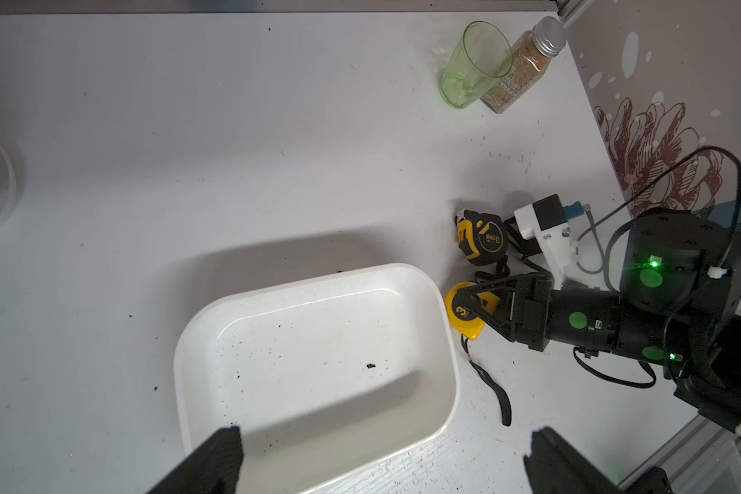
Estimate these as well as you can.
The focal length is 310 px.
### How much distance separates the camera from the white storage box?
325 millimeters

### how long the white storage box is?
246 millimeters

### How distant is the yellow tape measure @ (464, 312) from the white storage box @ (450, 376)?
78 millimeters

